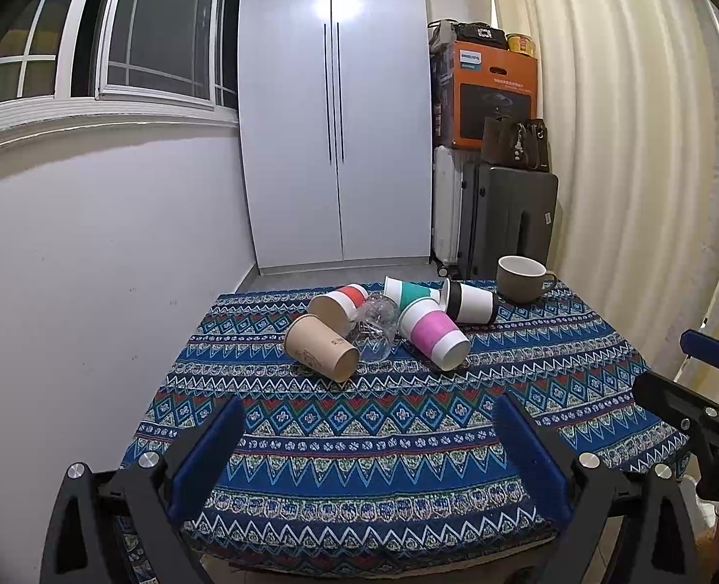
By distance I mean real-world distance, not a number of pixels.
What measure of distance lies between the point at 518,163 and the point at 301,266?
126.2 cm

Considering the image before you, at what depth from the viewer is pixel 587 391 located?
0.325 meters

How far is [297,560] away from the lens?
0.196 metres

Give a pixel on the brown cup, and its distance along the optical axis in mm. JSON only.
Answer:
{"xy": [322, 347], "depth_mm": 379}

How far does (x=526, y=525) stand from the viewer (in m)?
0.192

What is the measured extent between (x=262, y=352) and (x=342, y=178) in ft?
4.177

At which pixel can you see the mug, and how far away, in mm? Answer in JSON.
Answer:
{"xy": [519, 278], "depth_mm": 511}

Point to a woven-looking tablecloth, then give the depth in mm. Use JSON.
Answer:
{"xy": [395, 424], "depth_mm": 323}

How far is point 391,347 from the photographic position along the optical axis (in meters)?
0.433

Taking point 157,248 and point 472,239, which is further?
point 472,239

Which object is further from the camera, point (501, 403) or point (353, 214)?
point (353, 214)

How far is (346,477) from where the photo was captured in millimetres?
267

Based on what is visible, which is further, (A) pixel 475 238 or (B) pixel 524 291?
(A) pixel 475 238

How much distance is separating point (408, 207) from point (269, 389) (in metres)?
1.416

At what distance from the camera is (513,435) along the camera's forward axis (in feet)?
0.292

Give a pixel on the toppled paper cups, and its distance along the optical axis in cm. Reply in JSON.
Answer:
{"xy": [431, 332], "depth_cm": 39.7}

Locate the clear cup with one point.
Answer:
(376, 326)

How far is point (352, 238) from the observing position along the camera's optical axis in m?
1.684

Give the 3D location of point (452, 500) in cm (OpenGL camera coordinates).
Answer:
(8.6, -19.6, -23.1)

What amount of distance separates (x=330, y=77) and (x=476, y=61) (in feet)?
2.333

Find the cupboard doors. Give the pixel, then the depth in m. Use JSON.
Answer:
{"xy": [335, 124], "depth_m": 1.391}

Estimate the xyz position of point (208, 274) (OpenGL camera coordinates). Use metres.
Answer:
(-0.622, 0.080, -1.155)

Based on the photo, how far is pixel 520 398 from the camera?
13.26 inches
